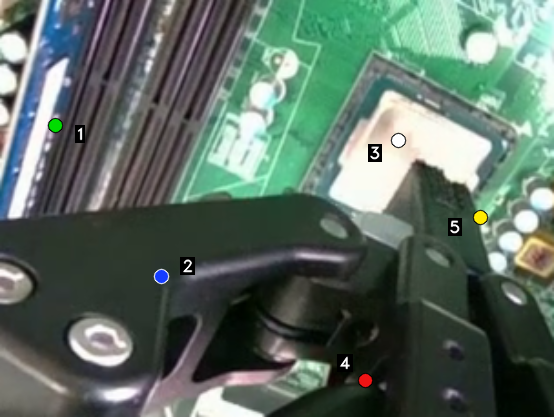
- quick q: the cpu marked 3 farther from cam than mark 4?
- Yes
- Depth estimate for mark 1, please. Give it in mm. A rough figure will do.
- About 177 millimeters
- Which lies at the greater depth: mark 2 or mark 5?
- Mark 5
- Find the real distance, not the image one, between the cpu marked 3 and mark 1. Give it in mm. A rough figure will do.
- About 83 millimeters
